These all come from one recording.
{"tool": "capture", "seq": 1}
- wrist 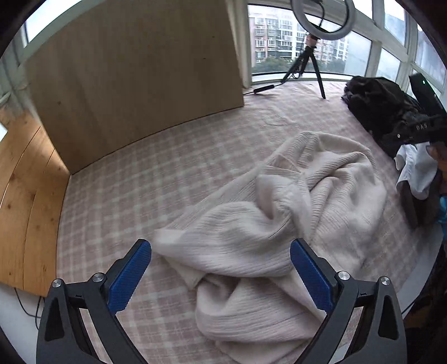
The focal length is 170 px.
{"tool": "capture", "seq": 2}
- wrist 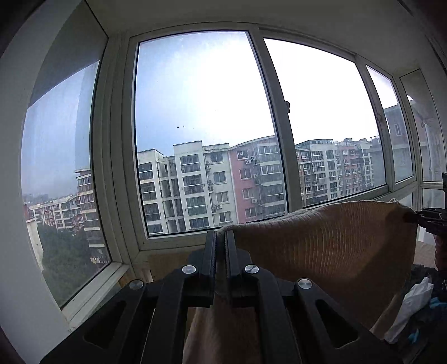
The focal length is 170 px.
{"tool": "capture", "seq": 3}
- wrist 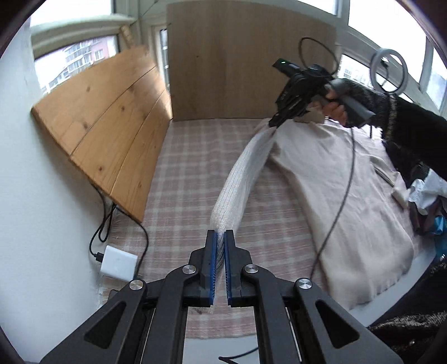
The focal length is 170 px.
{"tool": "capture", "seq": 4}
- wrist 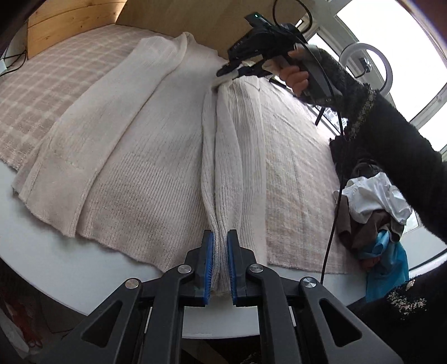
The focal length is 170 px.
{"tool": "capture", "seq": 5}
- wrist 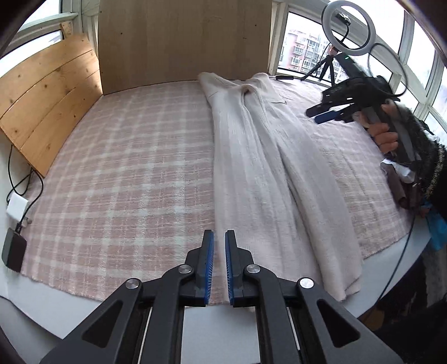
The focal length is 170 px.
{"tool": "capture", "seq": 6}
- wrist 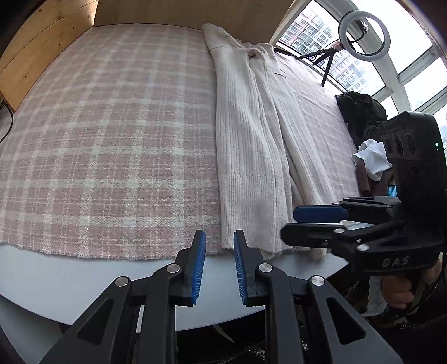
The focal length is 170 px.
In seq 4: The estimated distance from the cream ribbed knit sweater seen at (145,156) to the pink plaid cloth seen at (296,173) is twenty-four centimetres.
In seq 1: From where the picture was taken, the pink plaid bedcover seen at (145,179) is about thirty-three centimetres away.
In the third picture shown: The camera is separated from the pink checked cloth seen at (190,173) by thirty-five centimetres.
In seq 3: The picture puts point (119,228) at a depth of twenty-seven centimetres.
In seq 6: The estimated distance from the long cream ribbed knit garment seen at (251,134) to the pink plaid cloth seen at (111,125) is seventeen centimetres.
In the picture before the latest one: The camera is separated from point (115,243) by eighteen centimetres.
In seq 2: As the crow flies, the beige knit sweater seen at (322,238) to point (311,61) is ninety centimetres.
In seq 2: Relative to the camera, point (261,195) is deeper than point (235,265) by fifty-two centimetres.
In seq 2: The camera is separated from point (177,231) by fifty-eight centimetres.
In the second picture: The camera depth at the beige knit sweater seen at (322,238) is fourteen centimetres.
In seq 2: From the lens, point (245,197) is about sixty centimetres away.
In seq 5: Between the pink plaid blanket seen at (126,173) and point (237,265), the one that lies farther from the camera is the pink plaid blanket seen at (126,173).
